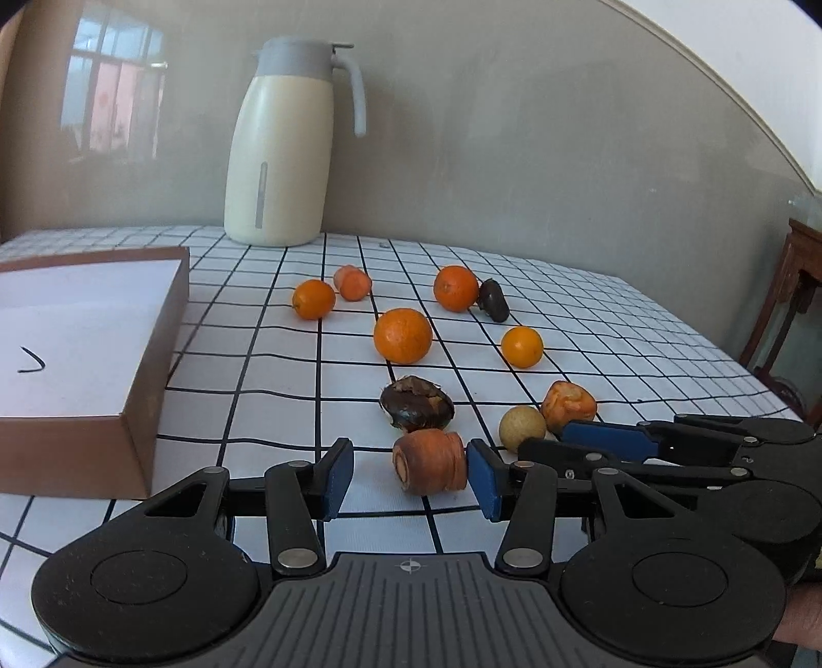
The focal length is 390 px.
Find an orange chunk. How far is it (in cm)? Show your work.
Position in the image: (430, 460)
Edge pixels: (424, 429), (435, 494)
Size in pixels = √((435 - 424)² + (494 - 429)²) = 66 px
Actual size ≈ 2.9 cm
Depth = focal length · actual size / size in pixels = 390 · 2.9 / 66 = 17.1 cm
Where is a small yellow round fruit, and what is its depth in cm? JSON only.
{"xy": [522, 428], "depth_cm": 19.9}
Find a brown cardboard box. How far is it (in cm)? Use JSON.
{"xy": [154, 360], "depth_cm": 16.7}
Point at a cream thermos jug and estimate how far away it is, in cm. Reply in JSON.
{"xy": [280, 149], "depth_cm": 38.9}
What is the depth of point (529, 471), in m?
0.097
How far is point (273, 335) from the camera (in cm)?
27.2
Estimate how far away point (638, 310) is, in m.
0.536
